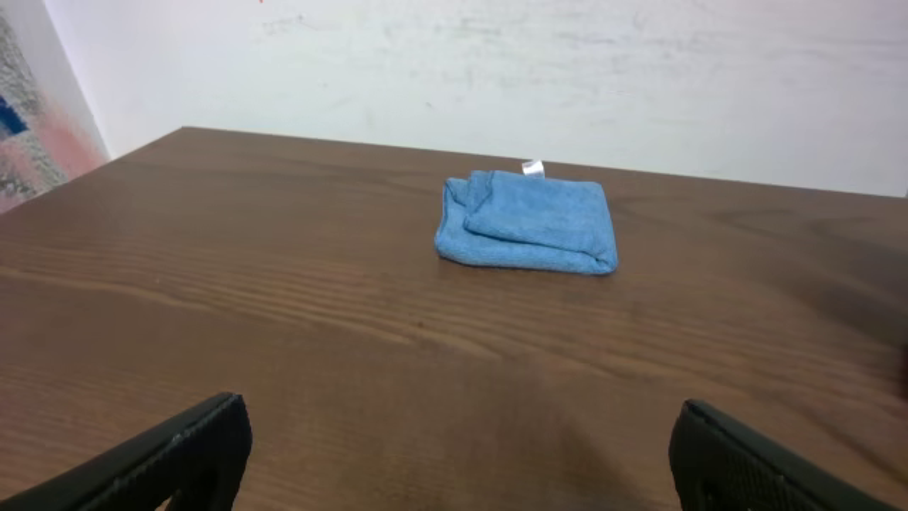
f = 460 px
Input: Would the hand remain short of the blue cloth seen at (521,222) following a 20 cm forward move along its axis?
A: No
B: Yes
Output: B
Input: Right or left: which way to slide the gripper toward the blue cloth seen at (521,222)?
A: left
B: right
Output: B
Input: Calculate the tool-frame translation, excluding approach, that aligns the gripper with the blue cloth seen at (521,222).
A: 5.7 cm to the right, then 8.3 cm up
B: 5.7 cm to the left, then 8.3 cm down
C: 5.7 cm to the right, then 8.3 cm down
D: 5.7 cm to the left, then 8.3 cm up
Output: C
